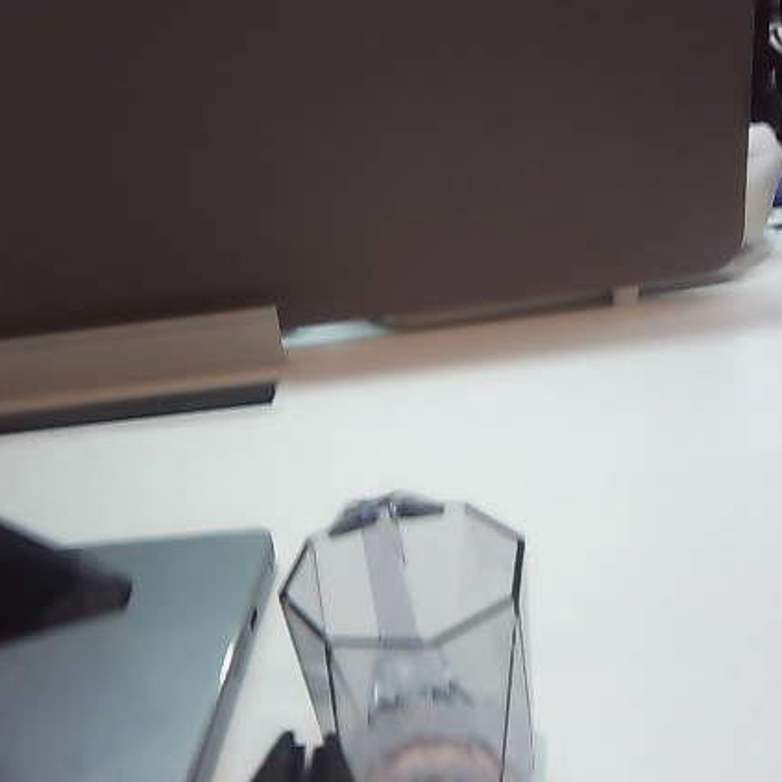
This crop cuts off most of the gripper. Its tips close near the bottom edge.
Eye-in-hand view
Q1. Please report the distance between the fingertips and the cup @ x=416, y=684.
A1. 0.175 m.

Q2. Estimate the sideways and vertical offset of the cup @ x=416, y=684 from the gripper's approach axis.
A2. Right by 0.015 m and down by 0.123 m.

